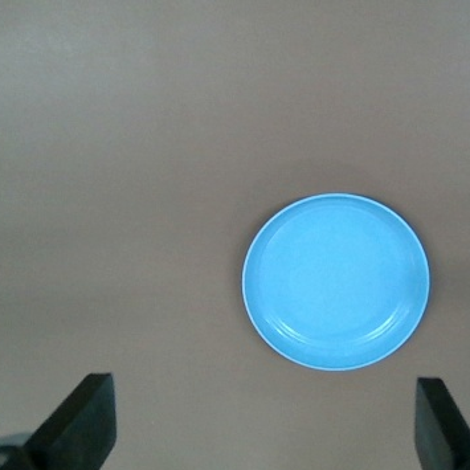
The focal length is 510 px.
**Question:** Robot self-check: advance 20in in gripper direction; still short of the blue plate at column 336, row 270? (Y/N)
**Answer:** N.

**Question:** For alignment with the blue plate, what lateral step should the arm take?
**Answer:** 2.0in to the right.

